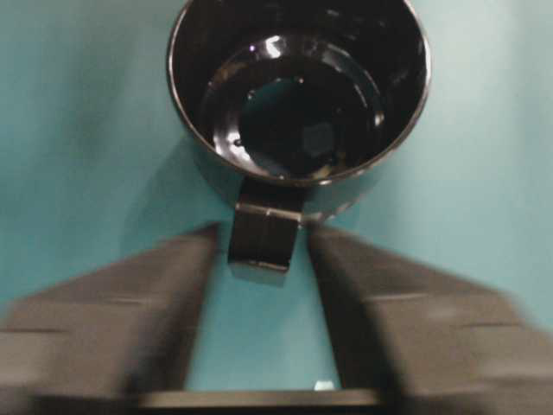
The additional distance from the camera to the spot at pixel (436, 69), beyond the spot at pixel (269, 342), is 0.029 m.
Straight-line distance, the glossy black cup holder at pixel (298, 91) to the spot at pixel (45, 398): 0.131 m.
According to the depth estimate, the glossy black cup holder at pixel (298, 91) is 0.186 m from the camera.
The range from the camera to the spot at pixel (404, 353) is 0.095 m.
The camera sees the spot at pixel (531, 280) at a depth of 0.193 m.
